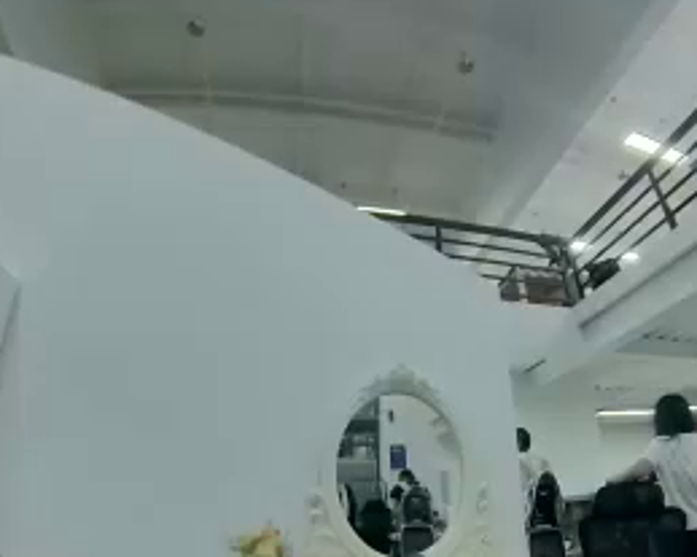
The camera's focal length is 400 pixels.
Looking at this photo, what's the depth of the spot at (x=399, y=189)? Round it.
6.7m.
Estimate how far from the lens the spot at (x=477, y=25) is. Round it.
4.3m.
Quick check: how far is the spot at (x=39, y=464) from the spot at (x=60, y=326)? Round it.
0.5m.
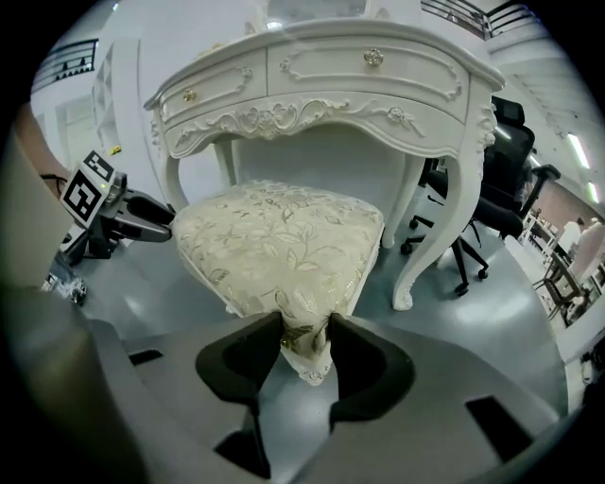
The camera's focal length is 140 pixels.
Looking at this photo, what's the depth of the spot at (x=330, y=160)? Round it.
0.6m.
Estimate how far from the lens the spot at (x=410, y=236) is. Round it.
0.8m.
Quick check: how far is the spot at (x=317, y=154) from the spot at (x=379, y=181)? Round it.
0.3m.
